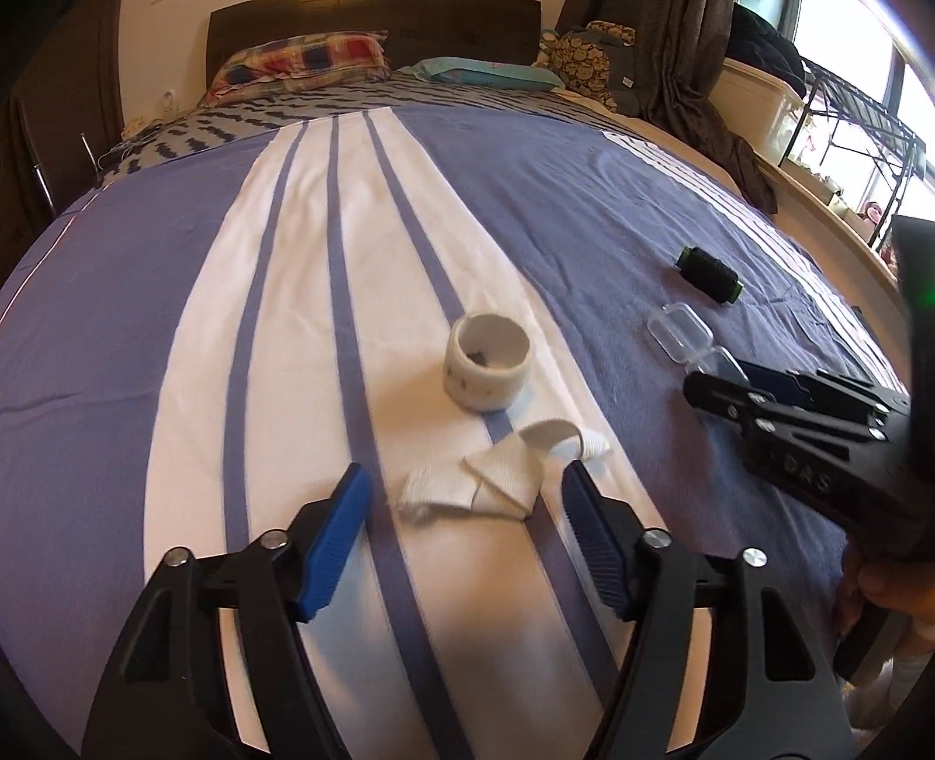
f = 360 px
**Compared to 1.6 centimeters, is the white tape roll at column 475, row 339 wider?**
Yes.

**How far is the striped blanket at column 232, row 325 from where the picture was taken, in cm? Roughly is fine. Tell me briefly.**
16 centimeters or so.

